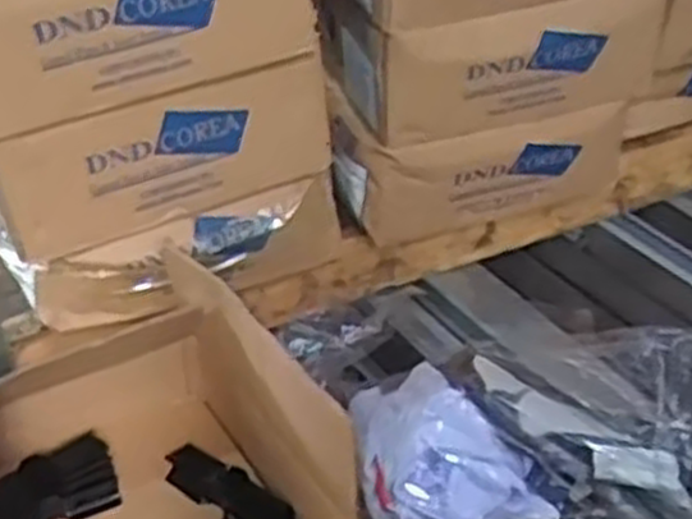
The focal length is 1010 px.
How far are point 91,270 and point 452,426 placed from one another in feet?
1.197

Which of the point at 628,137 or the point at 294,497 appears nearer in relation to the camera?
the point at 294,497

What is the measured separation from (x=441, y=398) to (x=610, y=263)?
39.6cm

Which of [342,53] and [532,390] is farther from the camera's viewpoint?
[342,53]

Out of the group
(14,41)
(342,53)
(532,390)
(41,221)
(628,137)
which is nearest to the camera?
(14,41)

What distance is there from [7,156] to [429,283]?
1.711 ft

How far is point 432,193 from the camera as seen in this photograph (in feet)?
3.500

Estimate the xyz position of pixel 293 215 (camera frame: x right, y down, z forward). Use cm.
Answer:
(-5.1, -4.3, 97.5)

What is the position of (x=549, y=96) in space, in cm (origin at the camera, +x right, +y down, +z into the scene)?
(20.7, -16.7, 104.7)

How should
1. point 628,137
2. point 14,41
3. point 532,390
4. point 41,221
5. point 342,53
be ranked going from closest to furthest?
point 14,41 < point 41,221 < point 532,390 < point 342,53 < point 628,137

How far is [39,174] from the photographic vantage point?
84.6 cm

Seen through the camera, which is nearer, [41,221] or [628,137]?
[41,221]

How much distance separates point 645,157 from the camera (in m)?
1.253

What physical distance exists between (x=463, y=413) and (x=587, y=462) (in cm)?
11.6

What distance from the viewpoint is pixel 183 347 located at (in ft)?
3.372

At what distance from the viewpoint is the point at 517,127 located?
3.461ft

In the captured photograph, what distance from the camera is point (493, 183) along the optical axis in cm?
107.2

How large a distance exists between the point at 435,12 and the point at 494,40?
0.090m

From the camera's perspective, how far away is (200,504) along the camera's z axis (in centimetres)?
95.4

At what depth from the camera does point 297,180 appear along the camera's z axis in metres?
0.964

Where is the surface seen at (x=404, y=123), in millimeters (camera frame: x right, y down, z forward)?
(57, -133, 987)

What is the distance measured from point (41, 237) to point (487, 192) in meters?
0.468

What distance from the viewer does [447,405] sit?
931mm
